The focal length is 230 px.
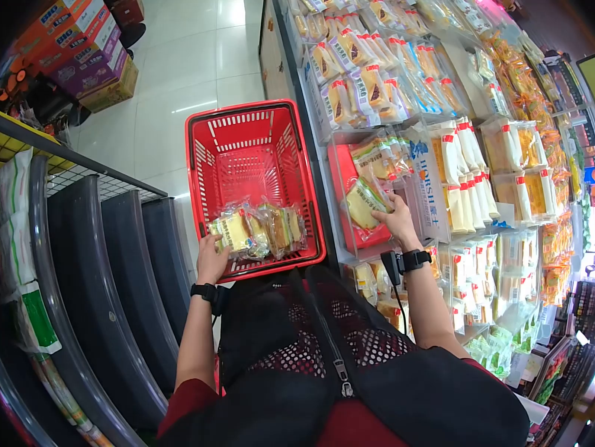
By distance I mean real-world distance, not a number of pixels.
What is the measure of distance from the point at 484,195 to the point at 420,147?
0.208 metres

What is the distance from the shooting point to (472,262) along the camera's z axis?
0.434m

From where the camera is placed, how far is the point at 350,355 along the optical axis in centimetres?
18.7

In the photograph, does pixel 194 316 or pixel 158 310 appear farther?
pixel 158 310

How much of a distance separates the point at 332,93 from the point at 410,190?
321 mm

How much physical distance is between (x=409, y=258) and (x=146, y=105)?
1.813m

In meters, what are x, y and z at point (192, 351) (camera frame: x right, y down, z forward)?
(-0.194, 0.230, 0.337)

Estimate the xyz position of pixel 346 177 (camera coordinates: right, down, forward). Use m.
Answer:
(0.128, -0.122, 0.582)

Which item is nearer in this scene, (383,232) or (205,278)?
(205,278)

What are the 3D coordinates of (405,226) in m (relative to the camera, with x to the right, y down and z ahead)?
(0.209, 0.004, 0.411)

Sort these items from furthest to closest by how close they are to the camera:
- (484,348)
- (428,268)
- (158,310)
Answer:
(158,310) > (484,348) > (428,268)

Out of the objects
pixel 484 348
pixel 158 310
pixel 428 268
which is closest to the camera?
pixel 428 268

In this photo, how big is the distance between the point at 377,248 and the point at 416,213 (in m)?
0.145

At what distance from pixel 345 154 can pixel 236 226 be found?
1.138 feet

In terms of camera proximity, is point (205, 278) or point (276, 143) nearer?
point (205, 278)

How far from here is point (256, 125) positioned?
692 mm

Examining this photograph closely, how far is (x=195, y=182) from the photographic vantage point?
1.872 ft

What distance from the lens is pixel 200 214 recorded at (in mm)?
570

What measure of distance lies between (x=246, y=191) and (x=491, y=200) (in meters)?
0.802

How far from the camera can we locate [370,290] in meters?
0.486

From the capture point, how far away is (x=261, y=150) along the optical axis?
844 mm

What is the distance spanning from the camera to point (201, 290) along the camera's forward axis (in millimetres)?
423

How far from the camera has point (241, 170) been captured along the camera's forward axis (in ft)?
2.756
